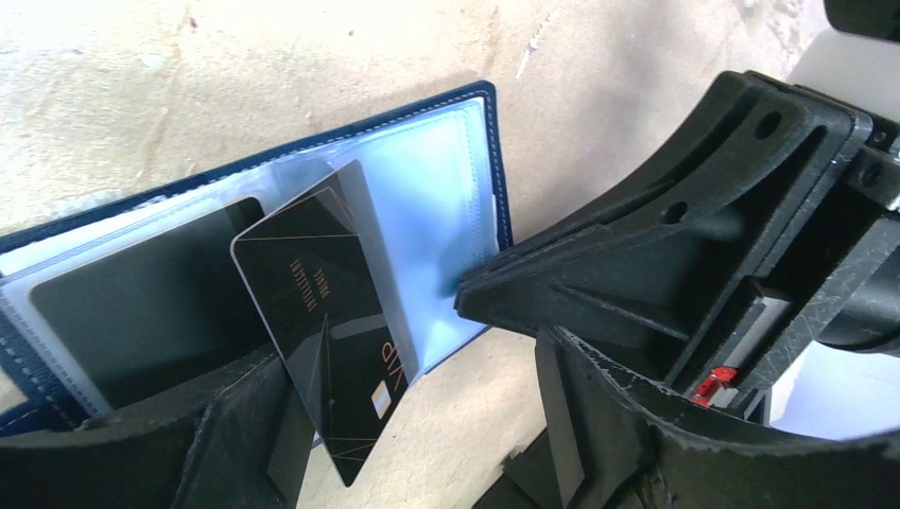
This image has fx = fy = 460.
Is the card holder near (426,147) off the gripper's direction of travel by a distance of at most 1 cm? nope
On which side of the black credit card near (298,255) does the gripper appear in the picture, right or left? right
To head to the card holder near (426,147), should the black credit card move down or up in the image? up
